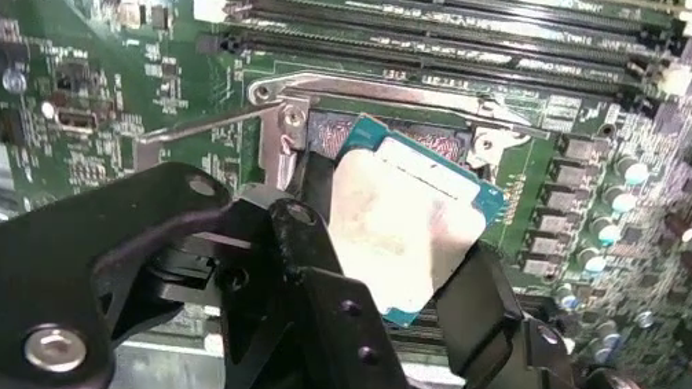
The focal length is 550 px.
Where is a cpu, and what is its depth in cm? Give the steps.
Position in the image: (402, 220)
Edge pixels: (332, 189), (459, 264)
Span in the image = √((459 - 332)² + (264 - 189)²) = 147 px
Real span ≈ 4.1 cm
Depth = focal length · real span / span in the image = 550 · 4.1 / 147 = 15.3 cm
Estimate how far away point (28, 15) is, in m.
0.180
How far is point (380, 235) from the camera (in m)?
0.147
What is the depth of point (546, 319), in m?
0.231
